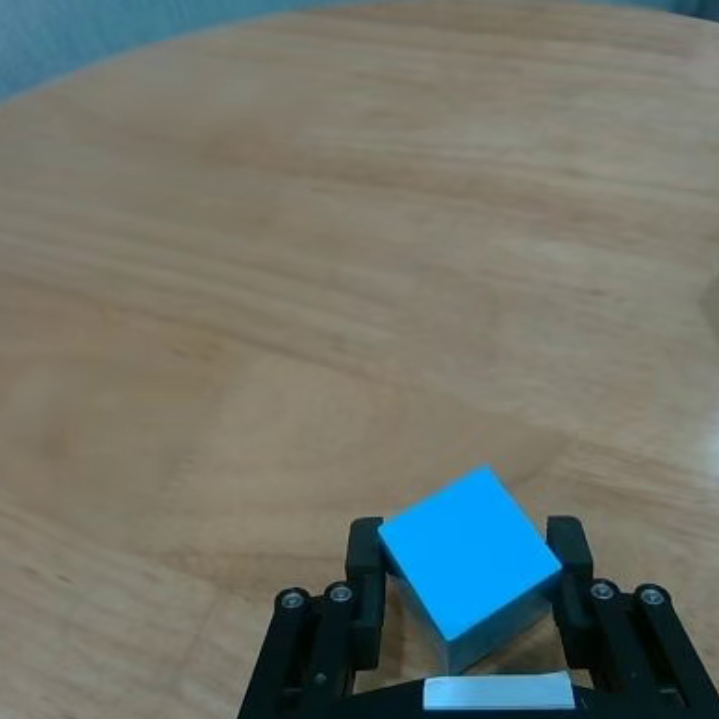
**Question:** Before the grasp: does the light blue block fit within a 3 inches grip aperture?
**Answer:** Yes.

**Question:** From this vantage point, how far off is the light blue block? Answer in inches. Leave out the unit.
**Answer:** 6

**Question:** Using depth, how far is the table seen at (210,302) from the light blue block seen at (467,566)? Answer in inches. Leave out the unit.
**Answer:** 6

**Question:** How far from the camera would you say the table is? Answer in inches. Leave out the unit.
**Answer:** 10

